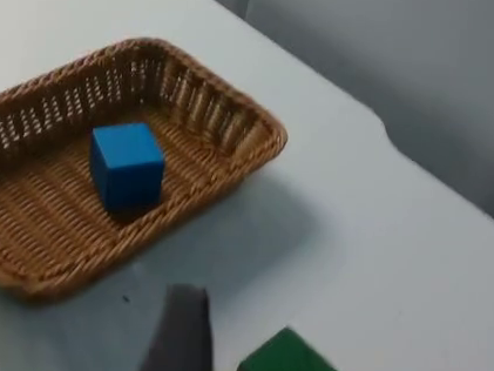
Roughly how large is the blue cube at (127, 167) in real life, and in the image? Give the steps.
Real size ≈ 7.4 cm
Edge pixels: (122, 124), (133, 209)
Apparent size = √((133 - 122)² + (209 - 124)²) = 86 px
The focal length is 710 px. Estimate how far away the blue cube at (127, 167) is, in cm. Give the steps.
Distance from the camera = focal length × real size / apparent size = 710 × 7.4 / 86 = 61.1 cm
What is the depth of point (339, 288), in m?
0.591
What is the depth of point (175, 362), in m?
0.091
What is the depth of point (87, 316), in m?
0.543
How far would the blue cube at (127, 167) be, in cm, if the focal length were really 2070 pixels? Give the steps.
Distance from the camera = focal length × real size / apparent size = 2070 × 7.4 / 86 = 178.1 cm
